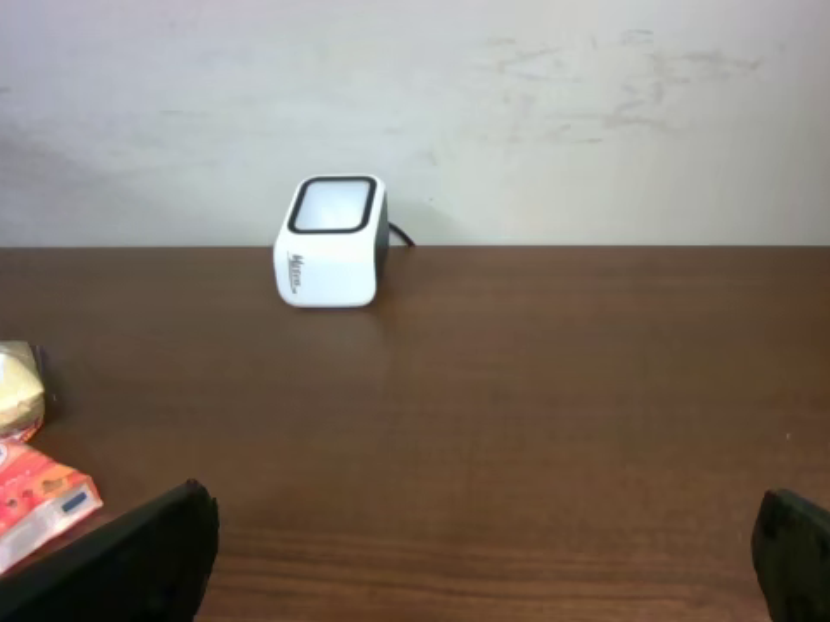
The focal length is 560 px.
Q: I want to know the distance between the gripper fingertips and the orange carton @ <12, 498>. (Unit: m) Roughly is fine.
A: 0.31 meters
